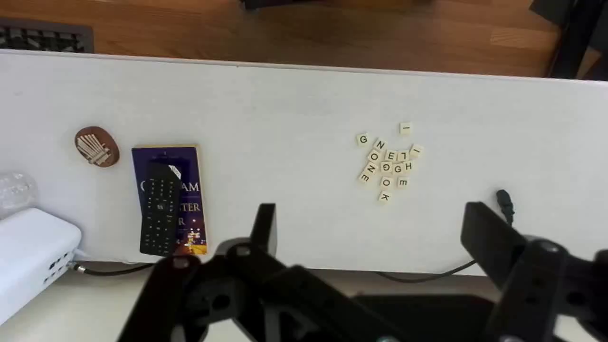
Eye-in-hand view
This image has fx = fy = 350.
### Find a small brown thumb piano and give the pixel. It may not be in the frame, in which case answer 'null'.
x=97, y=146

### Give a pixel on the purple book, and its distance along the optical axis in cm. It may not be in the frame, in which case answer 'null'.
x=190, y=171, 57 centimetres

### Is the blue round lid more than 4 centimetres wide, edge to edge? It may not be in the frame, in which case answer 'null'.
null

### Is a dark remote in the frame?
Yes

